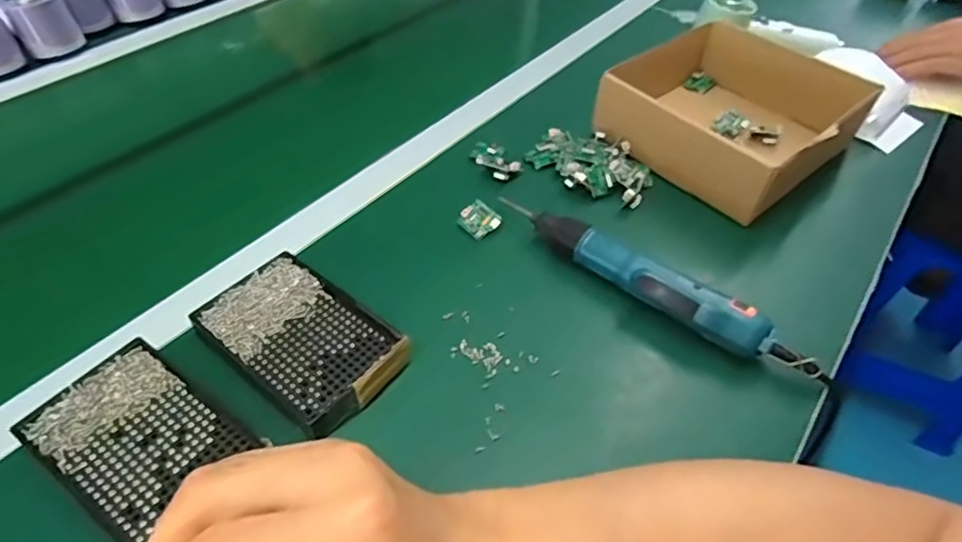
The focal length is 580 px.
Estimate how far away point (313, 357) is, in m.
0.41
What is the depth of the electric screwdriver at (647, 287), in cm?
45.4
